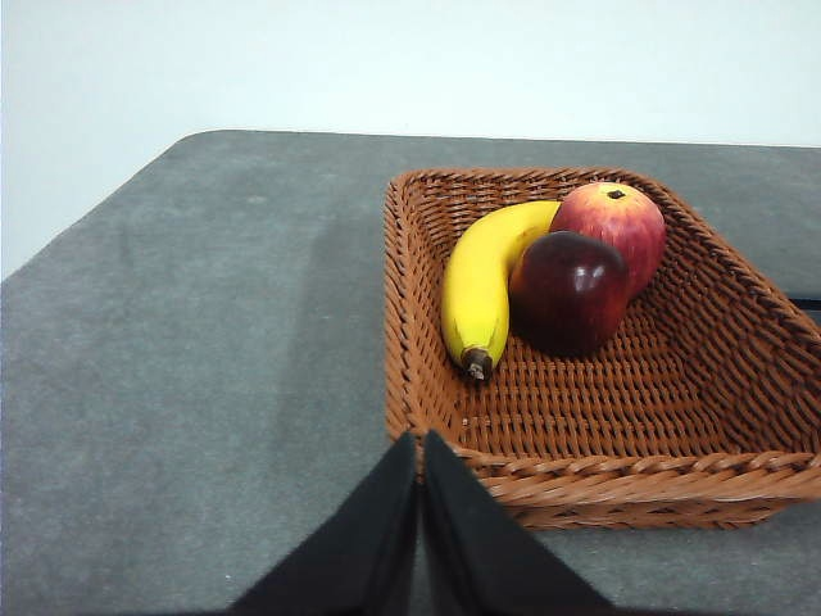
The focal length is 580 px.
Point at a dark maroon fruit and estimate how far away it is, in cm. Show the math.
Pixel: (568, 290)
Endpoints: (545, 350), (590, 237)
Size in pixels = sqrt((590 - 545)^2 + (350 - 237)^2) = 122 px
Actual size: about 6.6 cm
Distance from the camera = focal length * actual size / size in pixels = 580 * 6.6 / 122 = 31.4 cm
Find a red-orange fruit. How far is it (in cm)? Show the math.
Pixel: (613, 217)
Endpoints: (575, 191), (657, 267)
Size in pixels = sqrt((657 - 575)^2 + (267 - 191)^2) = 112 px
Actual size: about 6.7 cm
Distance from the camera = focal length * actual size / size in pixels = 580 * 6.7 / 112 = 34.7 cm
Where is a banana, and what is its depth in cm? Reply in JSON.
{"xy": [480, 282], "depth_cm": 31.6}
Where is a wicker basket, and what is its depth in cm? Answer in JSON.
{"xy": [642, 481], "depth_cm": 19.1}
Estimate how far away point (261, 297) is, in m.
0.396
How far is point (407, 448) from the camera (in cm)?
11.2
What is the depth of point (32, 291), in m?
0.395
